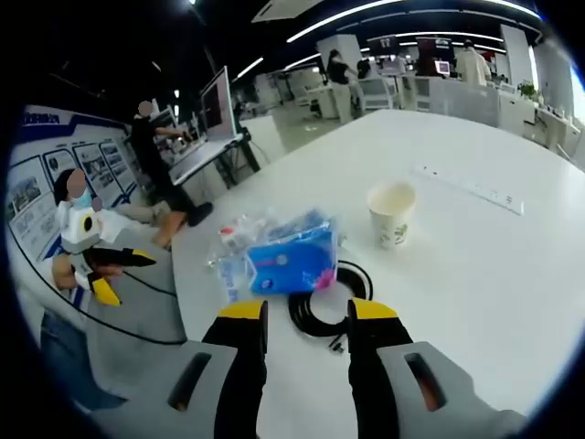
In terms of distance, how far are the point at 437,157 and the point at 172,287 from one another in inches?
29.69

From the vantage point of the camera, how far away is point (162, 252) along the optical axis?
1.409 feet

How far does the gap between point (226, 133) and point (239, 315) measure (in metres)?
0.638

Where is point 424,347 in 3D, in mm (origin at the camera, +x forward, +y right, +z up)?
(51, 47, -52)

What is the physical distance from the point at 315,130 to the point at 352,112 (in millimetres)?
836

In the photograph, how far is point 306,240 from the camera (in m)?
0.259

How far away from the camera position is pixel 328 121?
13.144 feet

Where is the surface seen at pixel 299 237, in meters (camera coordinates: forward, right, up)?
(0.299, -0.007, -0.038)

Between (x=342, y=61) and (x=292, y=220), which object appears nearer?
(x=292, y=220)

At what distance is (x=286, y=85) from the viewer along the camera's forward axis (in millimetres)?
4423

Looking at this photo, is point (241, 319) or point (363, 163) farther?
point (363, 163)

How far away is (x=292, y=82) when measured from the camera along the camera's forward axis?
14.161ft

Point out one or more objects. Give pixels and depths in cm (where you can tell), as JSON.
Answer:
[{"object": "coiled black cable", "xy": [315, 315]}, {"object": "pale paper cup", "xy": [391, 213], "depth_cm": 21.9}]

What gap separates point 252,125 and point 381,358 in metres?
2.164

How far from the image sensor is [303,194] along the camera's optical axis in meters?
0.463

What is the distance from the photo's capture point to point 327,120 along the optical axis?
407.5 centimetres

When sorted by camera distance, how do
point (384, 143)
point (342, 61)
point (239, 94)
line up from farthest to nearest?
point (239, 94), point (342, 61), point (384, 143)

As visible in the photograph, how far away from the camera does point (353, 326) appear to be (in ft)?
0.269
